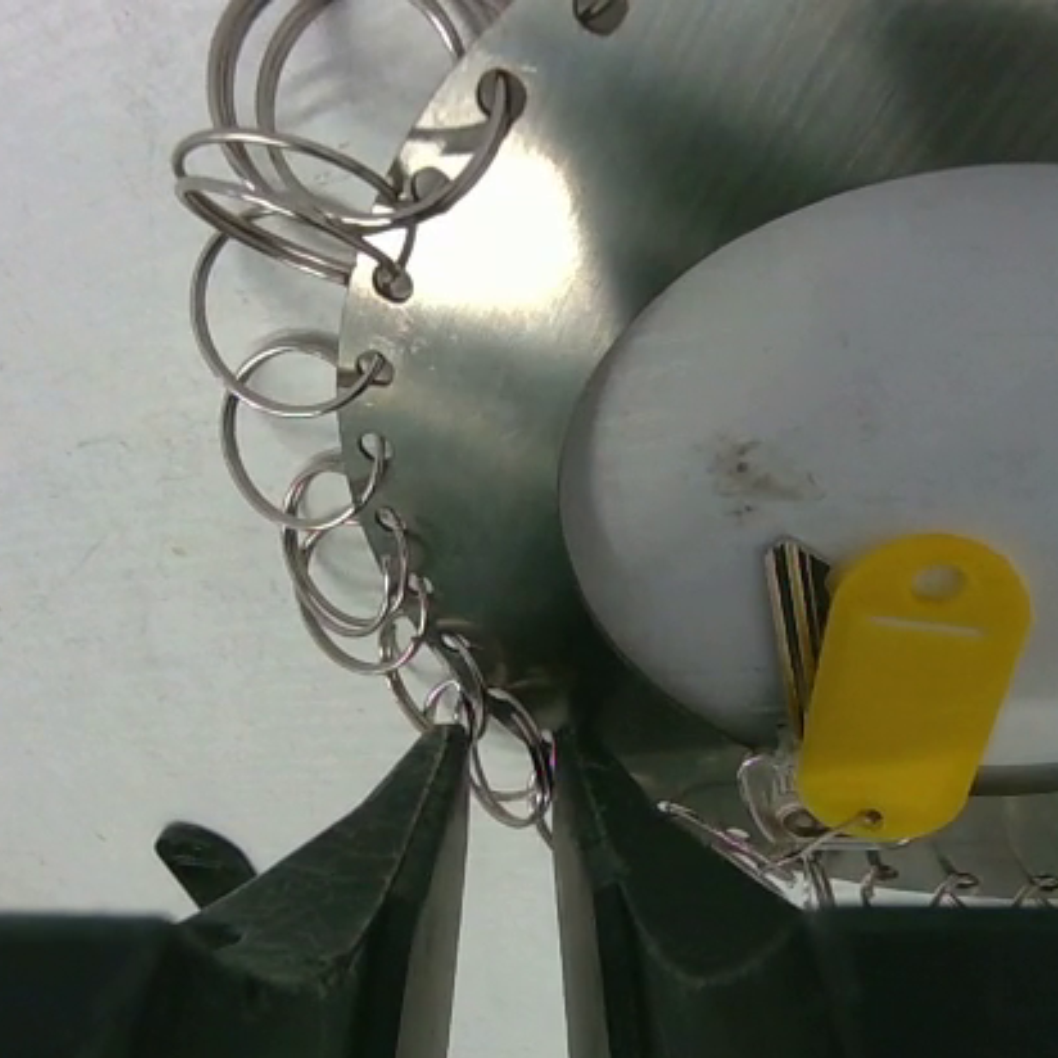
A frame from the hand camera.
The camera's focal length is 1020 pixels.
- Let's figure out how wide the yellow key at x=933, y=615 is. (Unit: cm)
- ~2.2 cm
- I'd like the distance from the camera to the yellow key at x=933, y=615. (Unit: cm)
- ~11.8 cm
